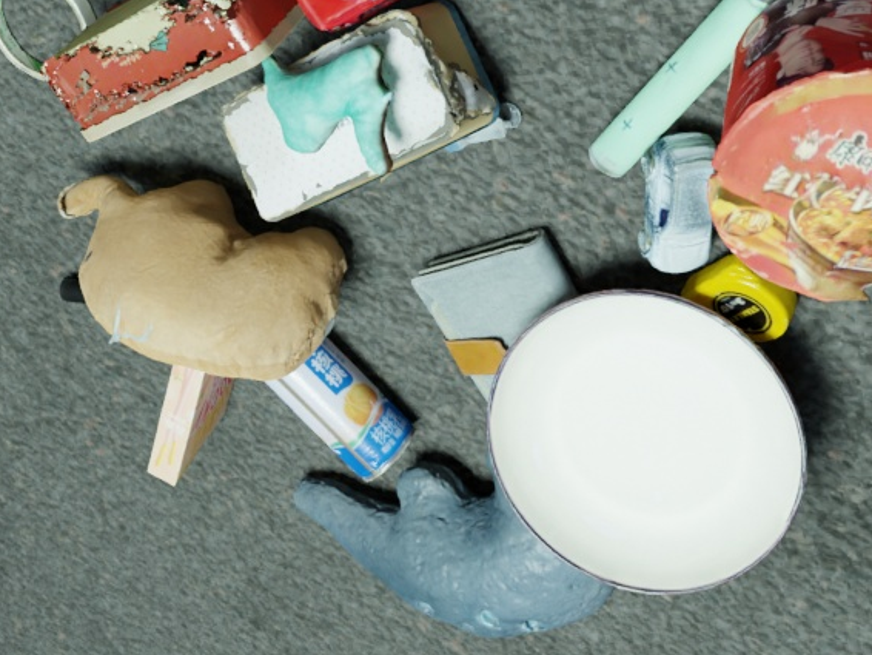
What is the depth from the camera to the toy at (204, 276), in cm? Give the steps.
Edges: (58, 205), (346, 276)
Actual size across the line of sight ≈ 19.8 cm
Size in pixels = sqrt((346 - 58)^2 + (276 - 205)^2) = 297 px
Focal length ≈ 1410 px
Distance = focal length * actual size / size in pixels = 1410 * 19.8 / 297 = 94.0 cm
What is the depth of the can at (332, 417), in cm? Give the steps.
Edges: (302, 364), (398, 459)
Actual size across the line of sight ≈ 9.6 cm
Size in pixels = sqrt((398 - 302)^2 + (459 - 364)^2) = 135 px
Distance = focal length * actual size / size in pixels = 1410 * 9.6 / 135 = 100.3 cm
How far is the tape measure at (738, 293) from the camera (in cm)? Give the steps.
Edges: (692, 273), (786, 331)
Actual size across the line of sight ≈ 6.5 cm
Size in pixels = sqrt((786 - 692)^2 + (331 - 273)^2) = 110 px
Distance = focal length * actual size / size in pixels = 1410 * 6.5 / 110 = 83.3 cm
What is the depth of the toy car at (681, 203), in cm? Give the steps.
Edges: (678, 132), (675, 274)
Actual size across the line of sight ≈ 8.2 cm
Size in pixels = sqrt((678 - 675)^2 + (274 - 132)^2) = 142 px
Distance = focal length * actual size / size in pixels = 1410 * 8.2 / 142 = 81.4 cm
